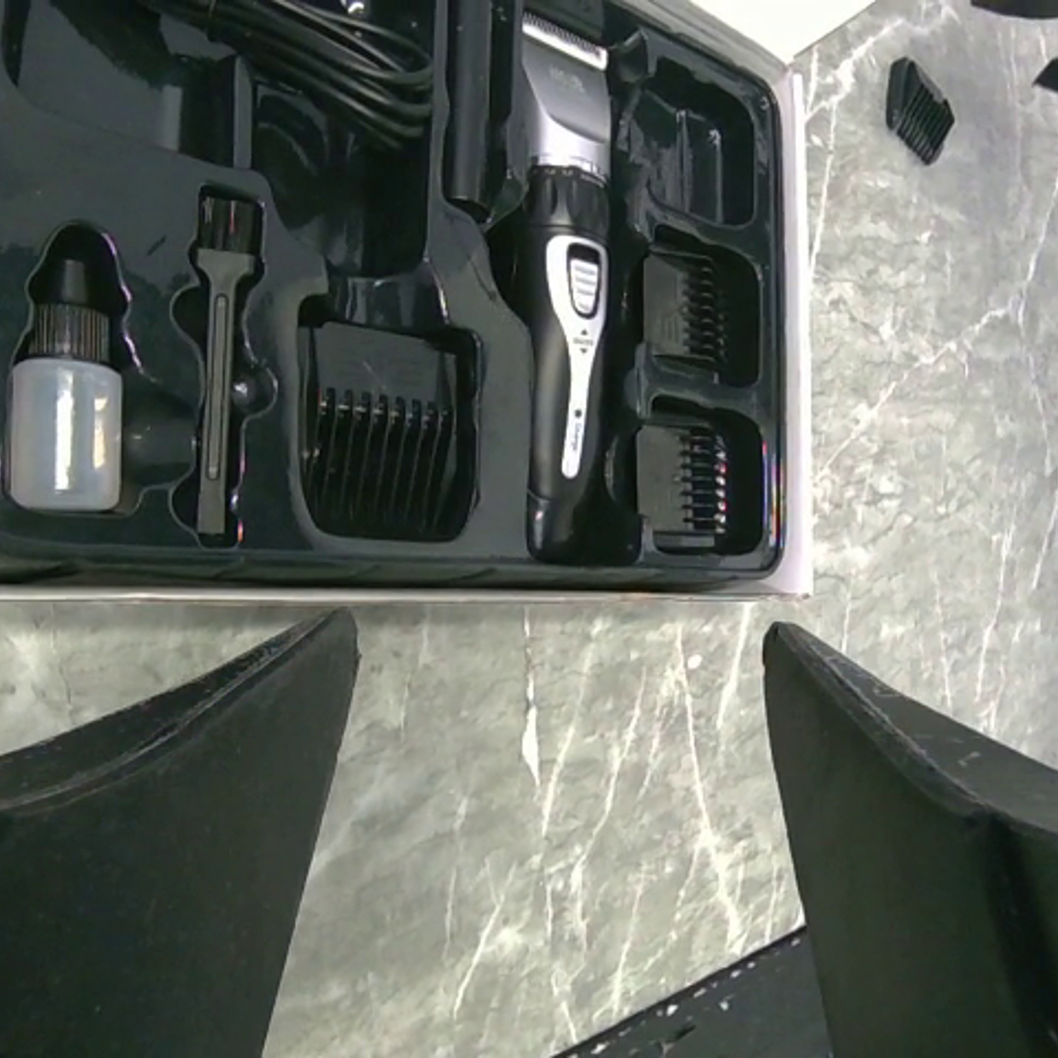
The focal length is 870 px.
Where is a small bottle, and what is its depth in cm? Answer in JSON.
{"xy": [69, 391], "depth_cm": 18.1}
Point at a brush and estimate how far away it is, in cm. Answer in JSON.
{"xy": [230, 221], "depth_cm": 20.4}
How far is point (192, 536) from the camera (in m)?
0.196
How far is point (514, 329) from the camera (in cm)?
25.6
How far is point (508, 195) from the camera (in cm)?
26.1
